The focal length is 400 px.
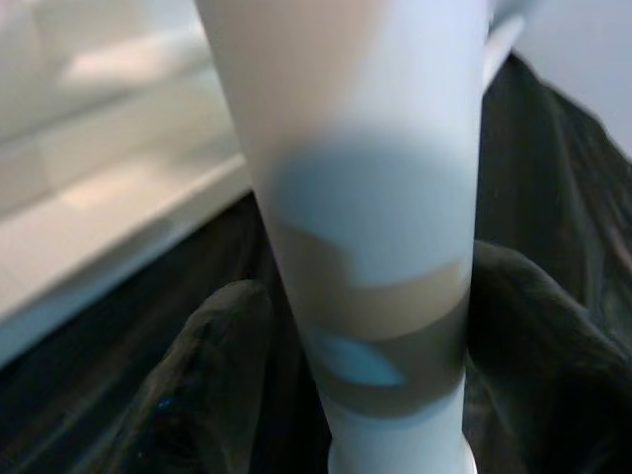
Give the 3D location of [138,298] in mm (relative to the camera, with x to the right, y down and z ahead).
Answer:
(-65, 23, 148)

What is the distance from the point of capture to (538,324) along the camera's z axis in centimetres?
6.3

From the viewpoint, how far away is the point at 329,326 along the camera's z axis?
7.3 centimetres

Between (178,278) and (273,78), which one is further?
(178,278)

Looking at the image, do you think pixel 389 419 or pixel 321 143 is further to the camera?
pixel 389 419

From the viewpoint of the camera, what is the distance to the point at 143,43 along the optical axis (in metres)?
0.216

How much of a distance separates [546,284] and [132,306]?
13.2cm

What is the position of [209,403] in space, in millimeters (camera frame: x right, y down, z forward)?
(-16, 25, 61)

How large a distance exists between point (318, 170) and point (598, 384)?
0.158 feet

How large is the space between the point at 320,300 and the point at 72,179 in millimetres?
130

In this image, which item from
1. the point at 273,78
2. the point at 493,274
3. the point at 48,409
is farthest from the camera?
the point at 48,409

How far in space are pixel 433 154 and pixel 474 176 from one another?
12mm

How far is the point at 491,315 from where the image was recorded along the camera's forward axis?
73mm

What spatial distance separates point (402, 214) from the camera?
0.197 feet

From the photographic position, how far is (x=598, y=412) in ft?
0.178

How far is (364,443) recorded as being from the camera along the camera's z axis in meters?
0.091

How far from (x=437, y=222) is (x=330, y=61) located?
0.094 ft

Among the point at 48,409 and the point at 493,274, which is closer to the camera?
the point at 493,274

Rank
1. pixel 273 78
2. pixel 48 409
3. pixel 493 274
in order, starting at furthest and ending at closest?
pixel 48 409 → pixel 493 274 → pixel 273 78

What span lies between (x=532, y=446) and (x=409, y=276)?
3.3cm

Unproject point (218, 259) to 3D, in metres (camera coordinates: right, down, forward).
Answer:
(-0.041, 0.009, 0.169)

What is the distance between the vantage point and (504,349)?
6.9 cm

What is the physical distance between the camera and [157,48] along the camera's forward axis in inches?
8.64
